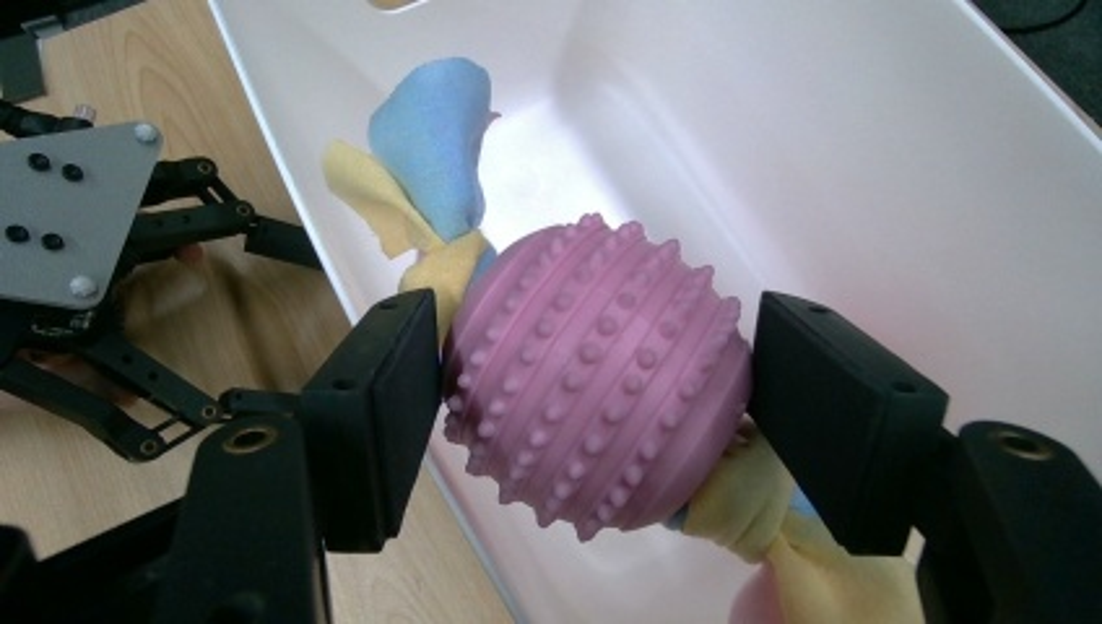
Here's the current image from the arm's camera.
Operator: what is distance of the white bin at (832,136) to the camera
Reply in plain English.
Robot: Approximately 8 inches.
Operator: What's the 3D distance the pink studded ball at (599,352) to the white bin at (832,136)? Reply in plain English.
Robot: About 7 inches.
Operator: Not the length, the width: how wide is the pink studded ball at (599,352)? Reply in plain English.
Robot: It measures about 2 inches.
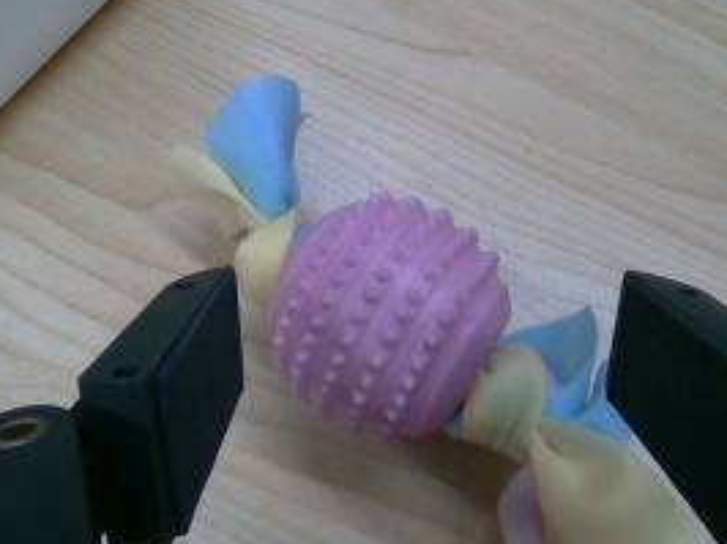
Operator: what is distance of the pastel cloth knot at (597,523) to the camera
Reply in plain English.
Robot: Approximately 5 inches.
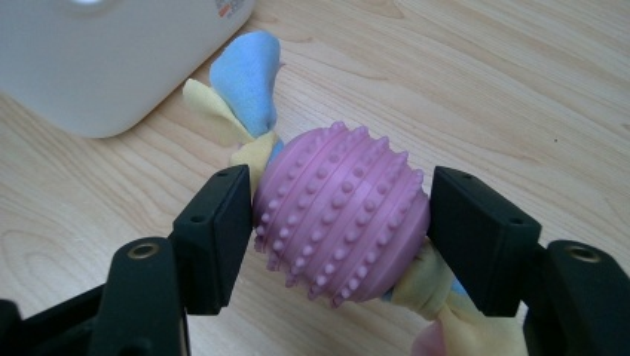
Operator: what is distance of the pastel cloth knot at (244,70) to the camera
Reply in plain English.
Robot: Approximately 5 inches.
